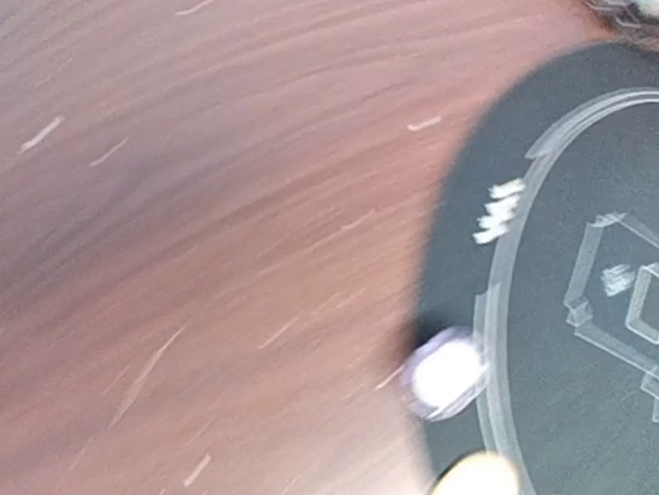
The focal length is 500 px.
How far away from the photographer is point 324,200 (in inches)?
11.74

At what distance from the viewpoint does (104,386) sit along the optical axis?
26.4cm

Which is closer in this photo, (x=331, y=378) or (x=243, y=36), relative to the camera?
(x=331, y=378)

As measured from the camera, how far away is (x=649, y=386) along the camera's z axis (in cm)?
28.8

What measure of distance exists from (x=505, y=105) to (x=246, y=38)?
180 mm

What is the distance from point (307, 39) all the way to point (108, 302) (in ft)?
0.697

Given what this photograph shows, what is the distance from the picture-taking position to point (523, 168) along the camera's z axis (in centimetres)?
31.2

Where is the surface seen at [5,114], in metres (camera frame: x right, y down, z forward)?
(-0.225, -0.097, 0.295)

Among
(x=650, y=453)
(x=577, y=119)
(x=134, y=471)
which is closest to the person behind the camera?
(x=134, y=471)

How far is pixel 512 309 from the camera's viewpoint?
11.44 inches

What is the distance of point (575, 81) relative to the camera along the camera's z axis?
33.2 cm

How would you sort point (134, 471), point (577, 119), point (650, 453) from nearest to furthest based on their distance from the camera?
point (134, 471) < point (650, 453) < point (577, 119)

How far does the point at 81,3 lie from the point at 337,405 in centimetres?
33.7

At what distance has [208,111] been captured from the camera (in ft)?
1.002

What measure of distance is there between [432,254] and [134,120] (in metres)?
0.204

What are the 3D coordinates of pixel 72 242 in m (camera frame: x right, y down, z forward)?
(-0.156, -0.005, 0.280)

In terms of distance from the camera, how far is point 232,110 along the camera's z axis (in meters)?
0.307

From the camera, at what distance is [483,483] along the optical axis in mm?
262

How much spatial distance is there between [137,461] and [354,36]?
303 millimetres

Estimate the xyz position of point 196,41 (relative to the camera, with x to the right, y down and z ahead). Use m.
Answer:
(-0.089, -0.141, 0.317)

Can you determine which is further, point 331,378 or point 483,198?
point 483,198

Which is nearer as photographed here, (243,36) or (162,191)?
(162,191)

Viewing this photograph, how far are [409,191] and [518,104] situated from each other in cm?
10.6
